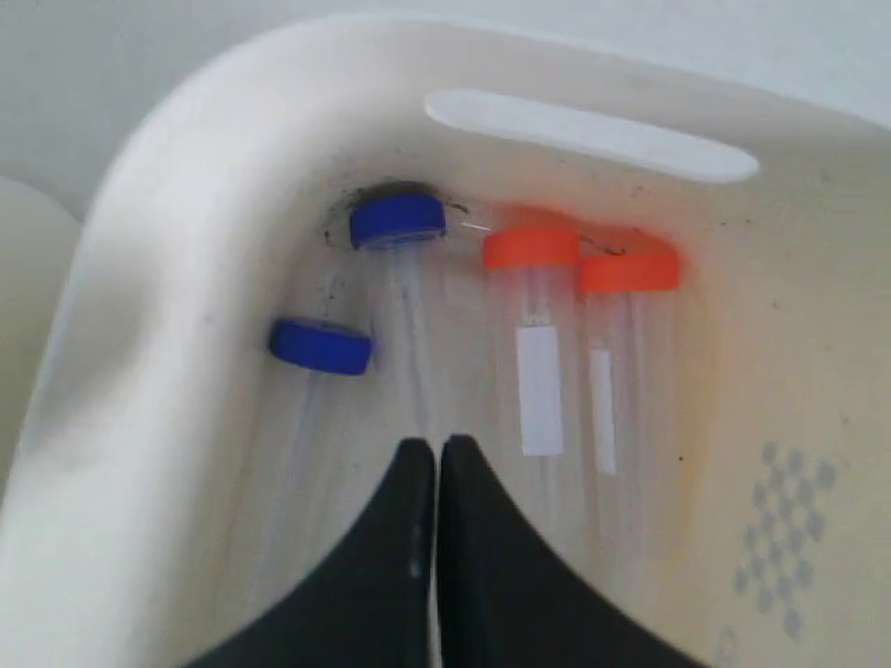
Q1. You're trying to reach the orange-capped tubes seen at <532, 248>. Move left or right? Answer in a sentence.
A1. The orange-capped tubes seen at <532, 248> is positioned to the gripper's right.

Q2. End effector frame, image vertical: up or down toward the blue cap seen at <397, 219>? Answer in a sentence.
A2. For the jaws to point directly at the blue cap seen at <397, 219>, the camera frame direction is up.

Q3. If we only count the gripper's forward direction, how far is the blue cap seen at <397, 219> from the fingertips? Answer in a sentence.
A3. Moving straight along its axis, the tool tip reaches the level of the blue cap seen at <397, 219> after 124 millimetres.

